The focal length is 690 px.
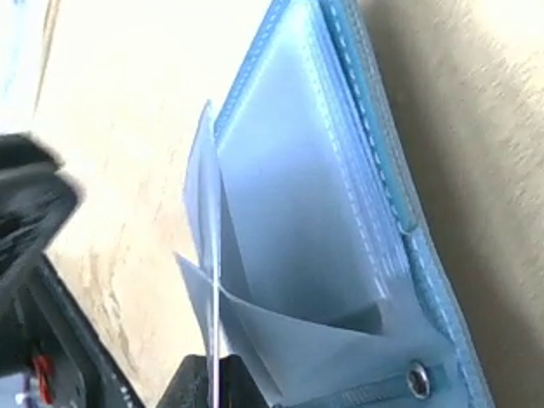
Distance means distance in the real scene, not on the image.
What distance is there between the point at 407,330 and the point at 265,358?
4.1 cm

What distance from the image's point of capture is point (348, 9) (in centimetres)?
11.8

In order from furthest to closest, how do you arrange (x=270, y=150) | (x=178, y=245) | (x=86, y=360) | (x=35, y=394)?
(x=35, y=394) → (x=86, y=360) → (x=178, y=245) → (x=270, y=150)

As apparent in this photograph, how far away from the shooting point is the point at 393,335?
0.118m

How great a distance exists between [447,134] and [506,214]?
1.9 cm

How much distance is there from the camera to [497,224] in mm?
126

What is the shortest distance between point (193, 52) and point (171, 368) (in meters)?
0.125

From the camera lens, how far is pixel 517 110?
0.392 feet

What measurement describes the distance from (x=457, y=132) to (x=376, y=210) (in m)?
0.025

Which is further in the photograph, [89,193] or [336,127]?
[89,193]

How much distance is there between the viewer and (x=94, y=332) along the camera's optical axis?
0.341 metres

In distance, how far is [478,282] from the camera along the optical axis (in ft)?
0.430

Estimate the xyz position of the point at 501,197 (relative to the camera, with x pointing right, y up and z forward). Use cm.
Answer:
(4.0, 0.1, 12.4)

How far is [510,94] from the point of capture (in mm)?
120

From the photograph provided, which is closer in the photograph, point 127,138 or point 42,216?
point 42,216

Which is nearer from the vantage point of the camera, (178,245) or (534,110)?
(534,110)

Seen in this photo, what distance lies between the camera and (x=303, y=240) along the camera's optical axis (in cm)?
13.6

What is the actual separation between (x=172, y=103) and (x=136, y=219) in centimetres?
6.1

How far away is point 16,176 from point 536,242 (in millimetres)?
107

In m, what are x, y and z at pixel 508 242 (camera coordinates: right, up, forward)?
(0.042, -0.007, 0.125)

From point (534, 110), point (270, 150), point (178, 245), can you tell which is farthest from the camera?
point (178, 245)

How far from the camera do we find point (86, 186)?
30.8cm

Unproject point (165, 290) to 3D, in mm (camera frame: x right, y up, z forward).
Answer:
(-40, -33, 255)
